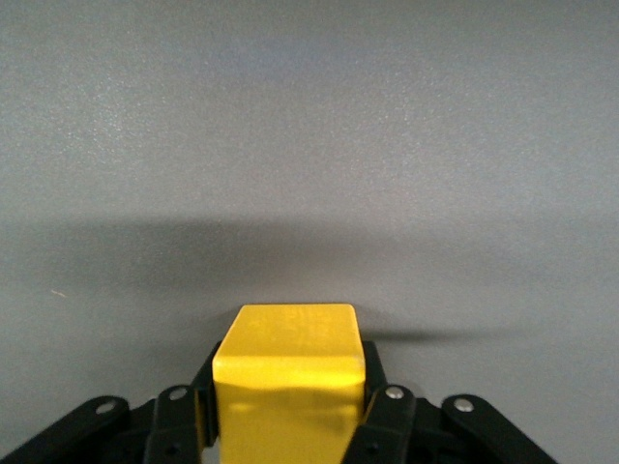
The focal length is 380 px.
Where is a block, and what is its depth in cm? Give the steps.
Location: (288, 372)
Opposite edges: (214, 383), (365, 383)
Size in pixels = 365 - 214 = 151 px
Physical size ≈ 4.6 cm
Distance from the camera = focal length · physical size / size in pixels = 380 · 4.6 / 151 = 11.6 cm
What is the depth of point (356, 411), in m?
0.11
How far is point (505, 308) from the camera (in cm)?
16.2
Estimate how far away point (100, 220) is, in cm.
15.6
